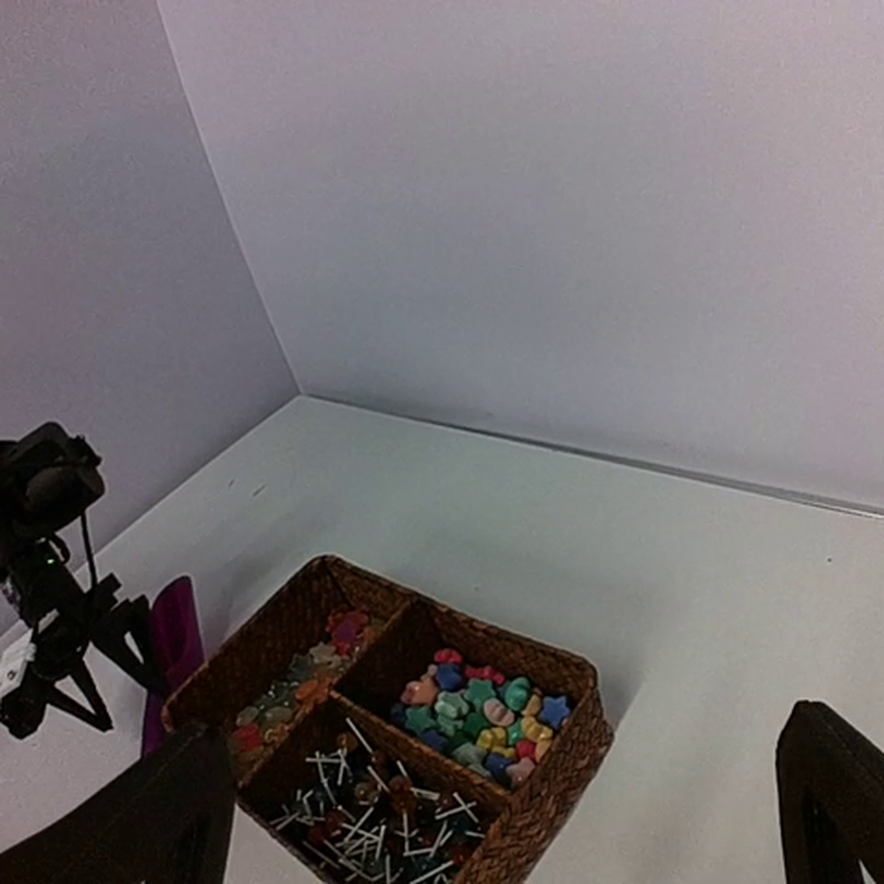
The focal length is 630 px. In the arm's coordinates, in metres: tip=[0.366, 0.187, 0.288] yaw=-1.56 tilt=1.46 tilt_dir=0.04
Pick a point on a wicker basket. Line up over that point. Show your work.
Wicker basket: at (531, 814)
Spot straight below the gripper: below the picture
Gap right in the picture ~ -0.037 m
Gap up in the picture ~ 0.098 m
Picture right, in the arm's axes = (cos(yaw), sin(yaw)) = (cos(-1.56), sin(-1.56)) = (0.011, -1.000)
Picture up, in the arm's axes = (-sin(yaw), cos(yaw)) = (1.000, 0.011)
Move = gap right * picture right + gap up * picture up = -0.037 * (0.011, -1.000) + 0.098 * (1.000, 0.011) = (0.098, 0.038) m
Goal = tip + move = (0.366, 0.187) + (0.098, 0.038) = (0.464, 0.225) m
Distance to move = sqrt(0.098**2 + 0.038**2) = 0.105 m
Lined up already (within 0.02 m)? 0.105 >= 0.02, so no
